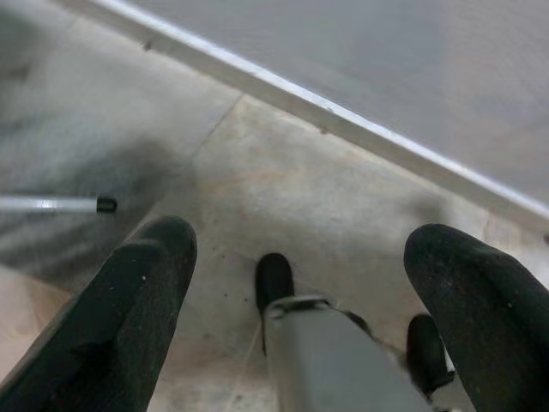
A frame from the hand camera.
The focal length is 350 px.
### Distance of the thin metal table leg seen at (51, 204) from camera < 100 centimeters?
Yep

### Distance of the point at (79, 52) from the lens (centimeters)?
67.8 centimeters

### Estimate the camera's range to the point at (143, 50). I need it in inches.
26.8 inches

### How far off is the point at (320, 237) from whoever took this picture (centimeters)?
67.9 centimeters

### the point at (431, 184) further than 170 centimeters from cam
Nope

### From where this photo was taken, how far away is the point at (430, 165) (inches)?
25.2 inches

